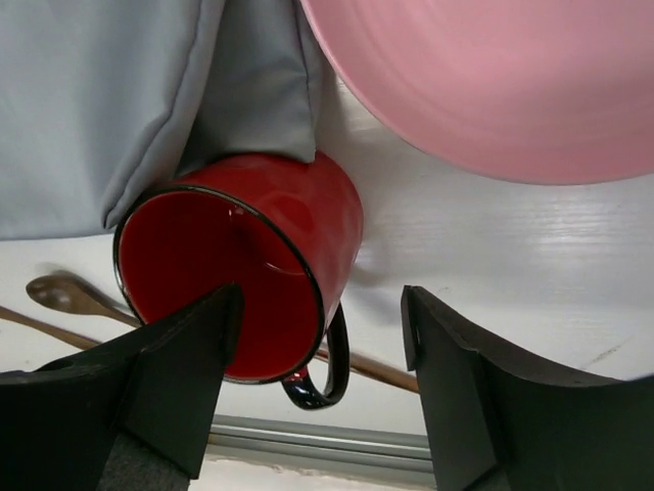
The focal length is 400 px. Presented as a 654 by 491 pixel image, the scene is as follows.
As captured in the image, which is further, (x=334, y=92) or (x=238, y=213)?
(x=238, y=213)

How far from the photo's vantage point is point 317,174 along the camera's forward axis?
17.7 centimetres

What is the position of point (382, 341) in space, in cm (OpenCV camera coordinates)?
(2.9, 6.1, 24.7)

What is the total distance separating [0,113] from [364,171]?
8.62 inches

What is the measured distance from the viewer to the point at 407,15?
6.46 inches

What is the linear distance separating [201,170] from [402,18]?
0.103 m

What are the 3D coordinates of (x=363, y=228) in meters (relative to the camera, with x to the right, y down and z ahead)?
(0.014, -0.007, 0.214)

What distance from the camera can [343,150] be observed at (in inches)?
7.79

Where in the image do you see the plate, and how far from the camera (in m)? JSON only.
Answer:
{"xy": [491, 82], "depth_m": 0.167}

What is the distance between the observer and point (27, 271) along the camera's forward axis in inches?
12.34

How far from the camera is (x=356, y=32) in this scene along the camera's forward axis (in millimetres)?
168

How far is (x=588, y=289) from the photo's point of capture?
196 millimetres

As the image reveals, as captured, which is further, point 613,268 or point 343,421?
point 343,421

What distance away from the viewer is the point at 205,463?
35.8 centimetres

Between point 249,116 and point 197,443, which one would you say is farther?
point 249,116

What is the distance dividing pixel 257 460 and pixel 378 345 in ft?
0.574

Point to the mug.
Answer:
[240, 276]

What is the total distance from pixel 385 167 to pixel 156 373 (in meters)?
0.143

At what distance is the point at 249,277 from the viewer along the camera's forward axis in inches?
8.47
